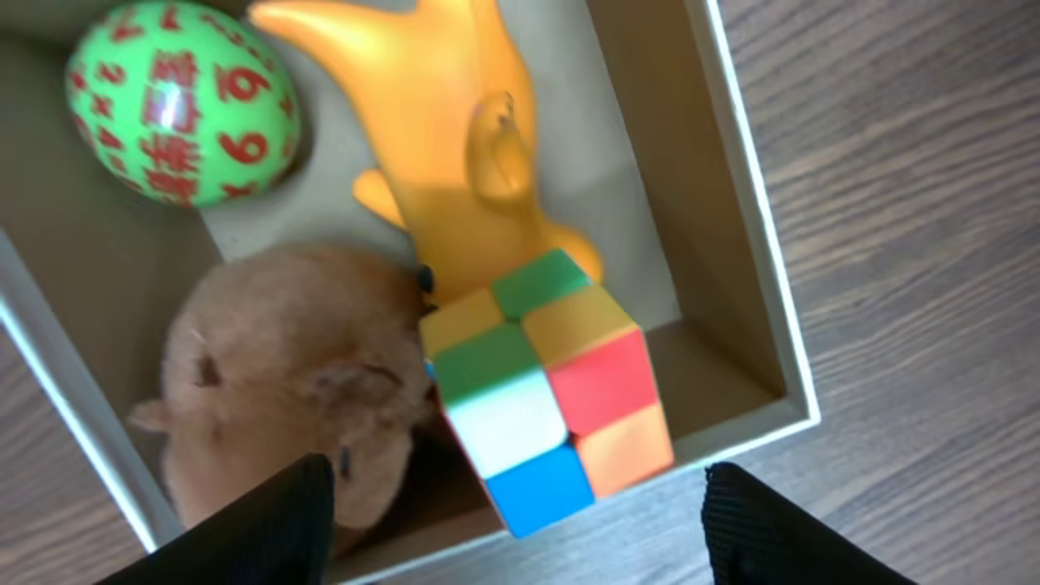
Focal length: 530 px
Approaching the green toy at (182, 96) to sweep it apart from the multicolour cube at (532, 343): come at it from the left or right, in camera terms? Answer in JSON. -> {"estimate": "right"}
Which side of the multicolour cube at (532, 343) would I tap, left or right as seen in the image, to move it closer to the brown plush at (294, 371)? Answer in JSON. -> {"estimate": "right"}
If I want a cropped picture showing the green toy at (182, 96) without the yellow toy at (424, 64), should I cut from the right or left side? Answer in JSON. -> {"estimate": "right"}
